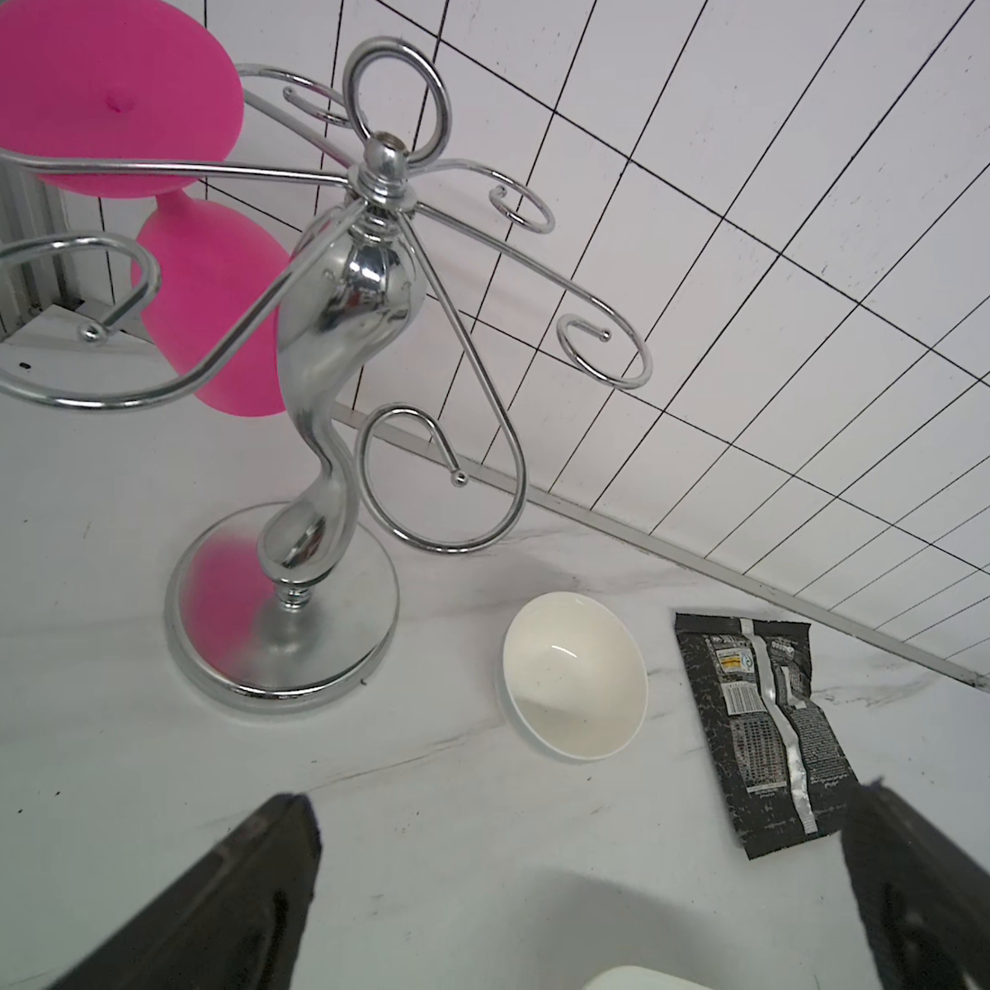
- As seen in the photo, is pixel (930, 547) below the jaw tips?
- No
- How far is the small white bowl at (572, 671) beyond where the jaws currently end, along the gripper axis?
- 28.9 cm
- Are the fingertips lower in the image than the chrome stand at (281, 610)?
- Yes
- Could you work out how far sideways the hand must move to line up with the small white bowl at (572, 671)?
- Right by 0.7 cm
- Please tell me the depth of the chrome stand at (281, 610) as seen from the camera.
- 39.2 cm
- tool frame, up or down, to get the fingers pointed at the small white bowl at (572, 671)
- Down
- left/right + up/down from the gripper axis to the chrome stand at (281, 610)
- Left by 20.1 cm, down by 15.5 cm
